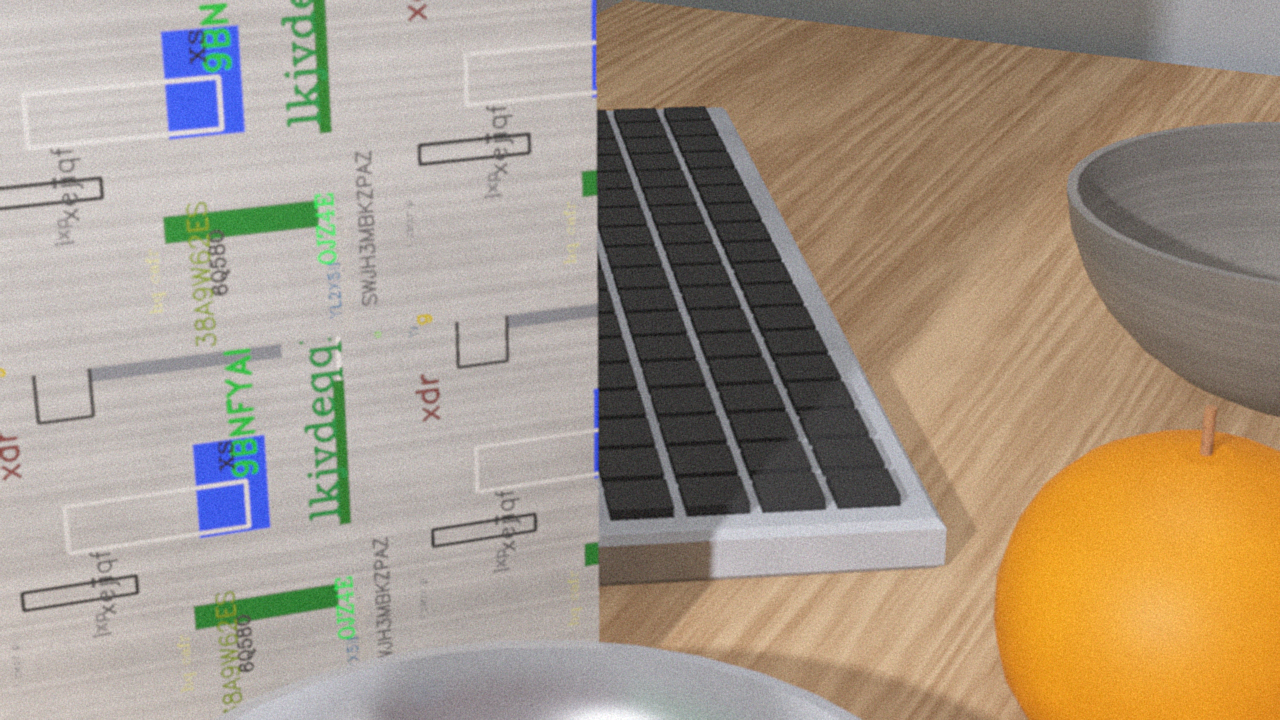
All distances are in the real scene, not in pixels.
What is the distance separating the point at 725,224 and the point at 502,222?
0.310 m

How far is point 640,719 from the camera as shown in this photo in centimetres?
47.4

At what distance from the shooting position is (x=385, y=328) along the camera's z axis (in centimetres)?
47.8

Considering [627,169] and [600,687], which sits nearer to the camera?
[600,687]

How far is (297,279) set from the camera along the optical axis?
0.467m

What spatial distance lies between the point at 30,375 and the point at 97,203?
0.119ft

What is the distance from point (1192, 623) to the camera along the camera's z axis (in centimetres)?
45.9

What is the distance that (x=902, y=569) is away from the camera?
59.5 centimetres

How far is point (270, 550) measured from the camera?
0.487m

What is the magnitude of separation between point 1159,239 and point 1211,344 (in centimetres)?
10.3

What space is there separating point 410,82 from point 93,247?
6.8 centimetres

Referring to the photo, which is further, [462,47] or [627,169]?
[627,169]

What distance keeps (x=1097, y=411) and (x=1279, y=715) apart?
23.0cm

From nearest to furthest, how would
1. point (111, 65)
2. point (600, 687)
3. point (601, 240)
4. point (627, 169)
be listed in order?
1. point (111, 65)
2. point (600, 687)
3. point (601, 240)
4. point (627, 169)

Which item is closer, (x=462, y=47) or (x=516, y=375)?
(x=462, y=47)

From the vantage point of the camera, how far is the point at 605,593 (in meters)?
0.584

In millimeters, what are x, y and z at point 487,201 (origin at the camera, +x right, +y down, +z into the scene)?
(-30, -32, 475)

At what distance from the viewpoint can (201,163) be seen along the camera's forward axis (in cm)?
45.2

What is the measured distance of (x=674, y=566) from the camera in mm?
585

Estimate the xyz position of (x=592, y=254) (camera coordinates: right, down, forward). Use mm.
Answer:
(-10, -22, 487)

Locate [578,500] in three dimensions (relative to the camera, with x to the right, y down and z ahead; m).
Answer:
(-0.013, 0.030, 0.508)

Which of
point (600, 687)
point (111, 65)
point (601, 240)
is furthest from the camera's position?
point (601, 240)

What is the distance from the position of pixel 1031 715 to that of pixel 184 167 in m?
0.203
